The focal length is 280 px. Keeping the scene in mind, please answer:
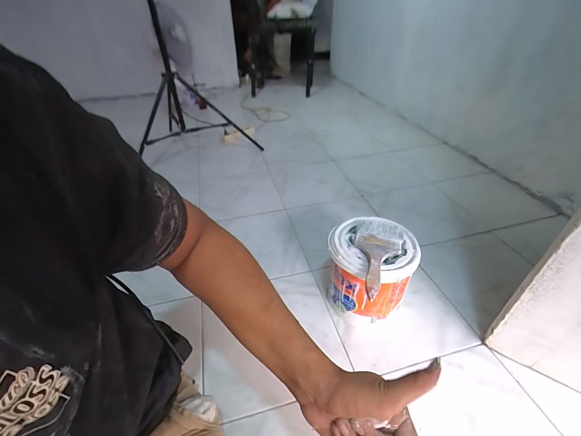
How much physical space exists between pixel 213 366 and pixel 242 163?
990mm

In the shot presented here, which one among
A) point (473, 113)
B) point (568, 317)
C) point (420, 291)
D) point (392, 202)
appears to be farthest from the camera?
point (473, 113)

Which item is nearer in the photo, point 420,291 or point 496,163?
point 420,291

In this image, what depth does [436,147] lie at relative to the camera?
1546 mm

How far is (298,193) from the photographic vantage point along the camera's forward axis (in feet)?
3.799

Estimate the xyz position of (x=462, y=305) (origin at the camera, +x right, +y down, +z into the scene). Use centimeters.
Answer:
(44.3, 22.4, 72.6)

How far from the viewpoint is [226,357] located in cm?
63.1

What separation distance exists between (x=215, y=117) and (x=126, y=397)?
135.8cm

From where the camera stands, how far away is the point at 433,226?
992 mm

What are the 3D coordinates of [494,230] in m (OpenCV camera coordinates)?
(0.707, 0.044, 0.977)

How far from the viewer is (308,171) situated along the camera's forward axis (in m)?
1.265

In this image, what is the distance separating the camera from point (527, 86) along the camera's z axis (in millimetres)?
1245

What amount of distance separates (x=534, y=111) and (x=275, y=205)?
4.182 ft

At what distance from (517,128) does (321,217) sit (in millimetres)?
1145

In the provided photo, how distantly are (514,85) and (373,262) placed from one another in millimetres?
1294

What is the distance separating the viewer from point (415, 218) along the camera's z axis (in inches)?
40.49

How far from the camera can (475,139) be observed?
4.885ft

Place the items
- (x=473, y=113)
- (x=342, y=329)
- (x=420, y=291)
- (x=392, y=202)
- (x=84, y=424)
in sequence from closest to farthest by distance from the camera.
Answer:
(x=84, y=424), (x=342, y=329), (x=420, y=291), (x=392, y=202), (x=473, y=113)

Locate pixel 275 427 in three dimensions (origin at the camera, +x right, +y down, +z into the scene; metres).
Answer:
(-0.027, 0.384, 0.516)

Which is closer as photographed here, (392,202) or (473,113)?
(392,202)

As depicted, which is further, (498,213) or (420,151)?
(420,151)

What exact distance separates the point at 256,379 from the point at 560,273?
0.584 m

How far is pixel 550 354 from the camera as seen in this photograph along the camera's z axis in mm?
562
